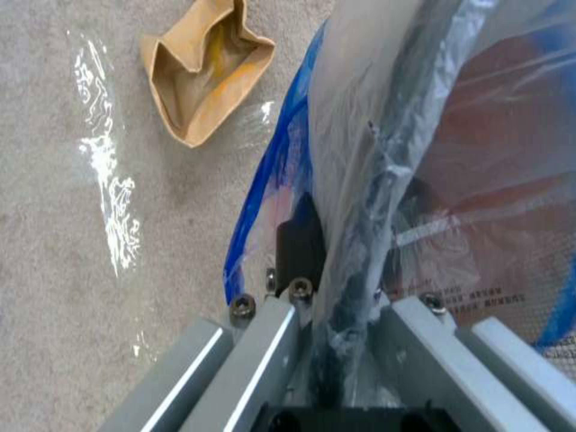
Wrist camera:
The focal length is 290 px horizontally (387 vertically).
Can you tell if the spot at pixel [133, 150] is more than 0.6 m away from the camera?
No

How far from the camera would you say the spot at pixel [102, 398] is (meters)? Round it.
Approximately 0.37 m

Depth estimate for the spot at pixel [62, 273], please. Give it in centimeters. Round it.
Approximately 35 cm

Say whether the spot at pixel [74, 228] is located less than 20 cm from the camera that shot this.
No

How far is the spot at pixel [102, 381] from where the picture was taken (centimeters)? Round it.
Approximately 37 cm

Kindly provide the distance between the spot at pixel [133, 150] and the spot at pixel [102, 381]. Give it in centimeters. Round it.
Approximately 23 cm

